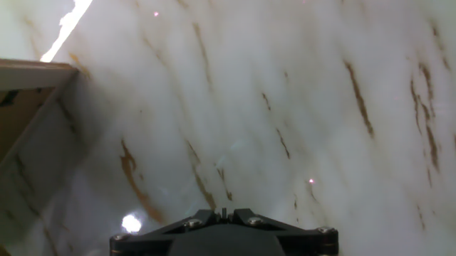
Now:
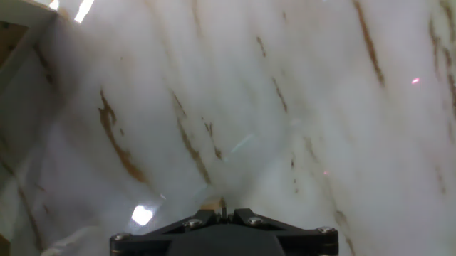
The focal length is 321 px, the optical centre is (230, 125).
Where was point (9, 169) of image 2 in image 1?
[35, 211]
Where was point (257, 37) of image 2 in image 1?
[262, 93]
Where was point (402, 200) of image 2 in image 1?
[390, 235]
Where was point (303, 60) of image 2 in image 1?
[303, 114]
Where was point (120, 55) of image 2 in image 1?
[138, 108]
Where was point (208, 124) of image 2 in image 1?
[220, 170]
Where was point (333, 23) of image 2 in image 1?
[328, 82]
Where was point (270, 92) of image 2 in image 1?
[274, 141]
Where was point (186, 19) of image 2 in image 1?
[198, 77]
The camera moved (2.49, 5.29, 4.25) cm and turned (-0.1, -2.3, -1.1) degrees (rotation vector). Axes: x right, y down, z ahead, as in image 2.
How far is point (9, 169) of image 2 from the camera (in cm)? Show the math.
Same point in image 1: (35, 211)
Lens distortion: small
Without the rotation = (35, 211) rotated by (0.1, 2.3, 1.1) degrees = (51, 205)
Disparity in x = 51 - 9 = 42 px
Pixels from centre = 51 - 230 = -179 px
Depth = (focal length * move right - pixels from centre * move ahead) / disparity = (321 * 2.49 - (-179) * 4.25) / 42 = (799.29 - (-760.75)) / 42 = 1560.04 / 42 = 37.1 cm
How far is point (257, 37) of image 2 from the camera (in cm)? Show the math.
Same point in image 1: (262, 93)
Lens distortion: small
Without the rotation = (262, 93) rotated by (0.1, 2.3, 1.1) degrees = (276, 93)
Disparity in y = 93 - 37 = 56 px
Pixels from centre = 93 - 125 = -32 px
Depth = (focal length * move down - pixels from centre * move ahead) / disparity = (321 * 5.29 - (-32) * 4.25) / 56 = (1698.09 - (-136)) / 56 = 1834.09 / 56 = 32.8 cm
